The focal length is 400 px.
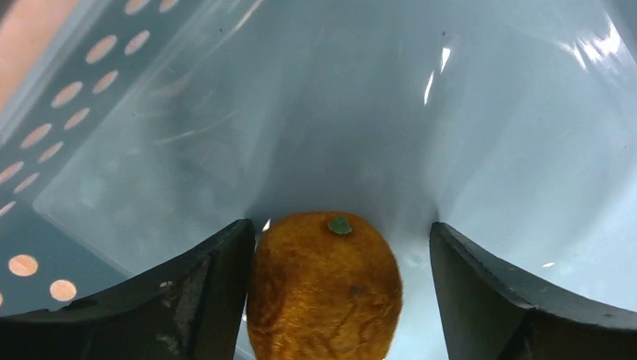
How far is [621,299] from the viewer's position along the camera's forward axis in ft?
0.532

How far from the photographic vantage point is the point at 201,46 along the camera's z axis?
0.402ft

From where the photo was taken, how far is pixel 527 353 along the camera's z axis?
6.8 centimetres

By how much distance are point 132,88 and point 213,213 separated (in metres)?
0.051

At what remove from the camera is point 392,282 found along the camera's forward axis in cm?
12.8

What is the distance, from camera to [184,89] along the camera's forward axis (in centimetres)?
12.9

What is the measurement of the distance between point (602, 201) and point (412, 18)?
0.326 ft

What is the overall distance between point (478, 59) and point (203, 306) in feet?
0.350

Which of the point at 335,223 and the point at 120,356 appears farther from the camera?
the point at 335,223

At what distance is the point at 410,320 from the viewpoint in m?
0.171

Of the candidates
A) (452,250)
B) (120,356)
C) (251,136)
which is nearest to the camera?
(120,356)

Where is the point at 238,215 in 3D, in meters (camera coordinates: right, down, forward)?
(-0.030, 0.013, 0.150)

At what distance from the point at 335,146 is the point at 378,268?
43 mm

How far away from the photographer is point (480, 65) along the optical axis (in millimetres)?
122

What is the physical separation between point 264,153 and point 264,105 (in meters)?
0.017

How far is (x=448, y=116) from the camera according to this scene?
0.427 feet

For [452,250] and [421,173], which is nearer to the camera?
[452,250]

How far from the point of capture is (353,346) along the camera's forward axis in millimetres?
122

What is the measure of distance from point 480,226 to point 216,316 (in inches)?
3.95

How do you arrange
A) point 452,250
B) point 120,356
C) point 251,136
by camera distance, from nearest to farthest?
point 120,356 < point 452,250 < point 251,136

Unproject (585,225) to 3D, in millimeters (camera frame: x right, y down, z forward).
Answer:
(103, 18, 147)

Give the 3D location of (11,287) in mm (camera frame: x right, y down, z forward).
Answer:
(-99, 35, 131)
